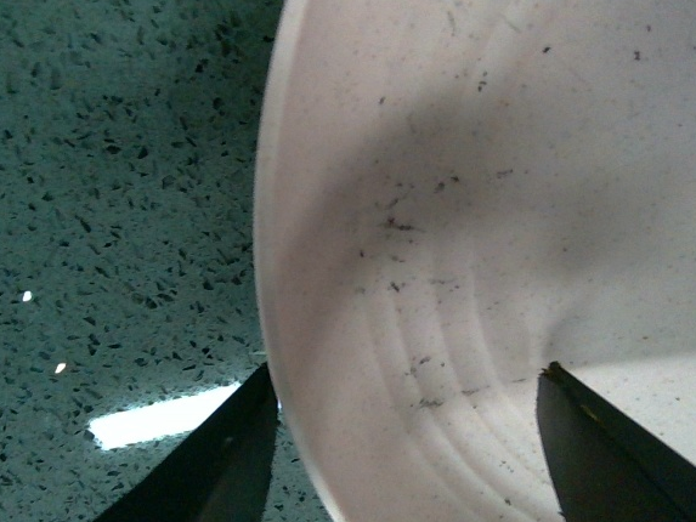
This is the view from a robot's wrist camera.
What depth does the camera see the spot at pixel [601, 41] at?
0.089m
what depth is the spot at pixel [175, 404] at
0.115m
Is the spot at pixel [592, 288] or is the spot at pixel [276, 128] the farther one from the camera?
The spot at pixel [592, 288]
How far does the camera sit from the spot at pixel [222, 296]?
0.107m
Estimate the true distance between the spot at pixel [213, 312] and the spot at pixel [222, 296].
0.004m
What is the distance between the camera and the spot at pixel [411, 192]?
0.098m
